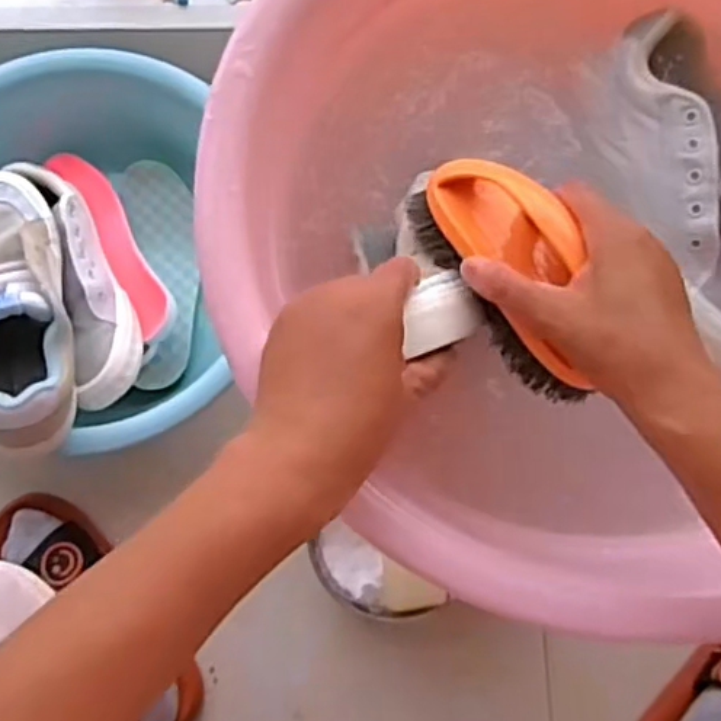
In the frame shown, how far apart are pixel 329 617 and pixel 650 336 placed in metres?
0.52

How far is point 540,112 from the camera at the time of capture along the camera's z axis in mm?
561

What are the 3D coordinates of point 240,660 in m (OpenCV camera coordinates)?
(-0.109, 0.271, 0.796)

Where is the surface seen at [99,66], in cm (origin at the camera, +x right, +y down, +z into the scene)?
(-25.0, -28.3, 81.3)

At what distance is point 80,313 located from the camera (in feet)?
2.44

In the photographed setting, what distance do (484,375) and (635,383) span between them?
6.17 inches

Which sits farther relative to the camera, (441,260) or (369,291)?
(441,260)

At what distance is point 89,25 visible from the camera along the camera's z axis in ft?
2.70

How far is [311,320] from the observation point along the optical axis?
1.242ft

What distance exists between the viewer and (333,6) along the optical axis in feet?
1.68

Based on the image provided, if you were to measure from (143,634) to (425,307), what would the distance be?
0.20m

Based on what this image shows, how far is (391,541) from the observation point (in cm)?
42.7

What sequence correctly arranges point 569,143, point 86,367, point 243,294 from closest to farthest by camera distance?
point 243,294 < point 569,143 < point 86,367

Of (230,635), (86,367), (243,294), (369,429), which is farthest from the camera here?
(230,635)

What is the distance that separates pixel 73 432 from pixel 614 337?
473mm

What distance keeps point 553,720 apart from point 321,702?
0.21m

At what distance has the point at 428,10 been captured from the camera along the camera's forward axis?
1.806 feet

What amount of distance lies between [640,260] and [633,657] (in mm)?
537

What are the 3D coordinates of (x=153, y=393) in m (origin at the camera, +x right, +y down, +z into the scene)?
(-0.194, 0.030, 0.808)

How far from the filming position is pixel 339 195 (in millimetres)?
545

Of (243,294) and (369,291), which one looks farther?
(243,294)

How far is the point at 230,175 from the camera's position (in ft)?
1.50

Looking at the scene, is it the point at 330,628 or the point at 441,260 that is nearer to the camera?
the point at 441,260
